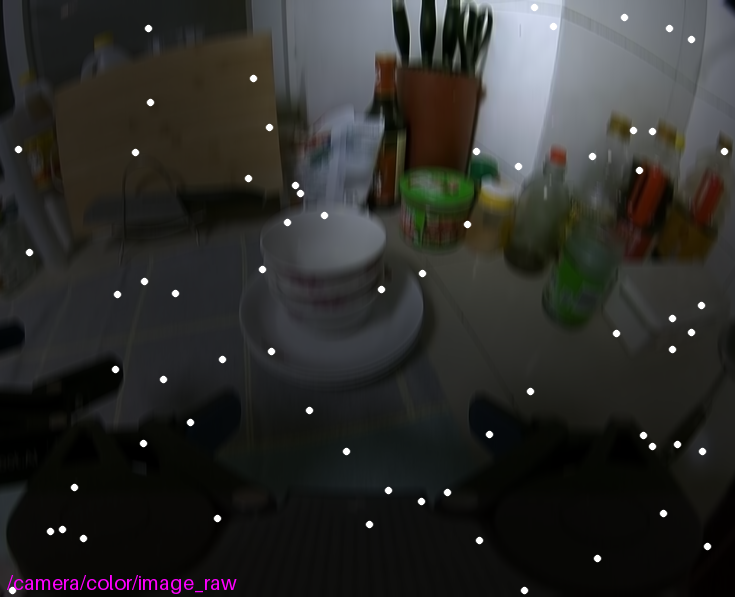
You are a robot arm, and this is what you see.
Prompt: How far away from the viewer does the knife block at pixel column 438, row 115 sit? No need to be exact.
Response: About 0.46 m.

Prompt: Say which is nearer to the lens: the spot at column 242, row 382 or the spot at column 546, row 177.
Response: The spot at column 242, row 382.

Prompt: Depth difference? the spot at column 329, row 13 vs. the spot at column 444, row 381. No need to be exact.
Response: About 0.08 m.

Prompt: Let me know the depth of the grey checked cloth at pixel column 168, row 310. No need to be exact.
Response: About 0.38 m.

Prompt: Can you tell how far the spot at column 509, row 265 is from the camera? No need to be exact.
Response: About 0.46 m.

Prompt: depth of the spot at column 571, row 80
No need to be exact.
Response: About 0.32 m.

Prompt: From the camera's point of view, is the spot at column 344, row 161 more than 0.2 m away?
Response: Yes.

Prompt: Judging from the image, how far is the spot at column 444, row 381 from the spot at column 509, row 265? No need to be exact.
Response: About 0.22 m.

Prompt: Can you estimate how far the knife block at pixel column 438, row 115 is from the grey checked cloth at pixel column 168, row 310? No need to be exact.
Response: About 0.45 m.

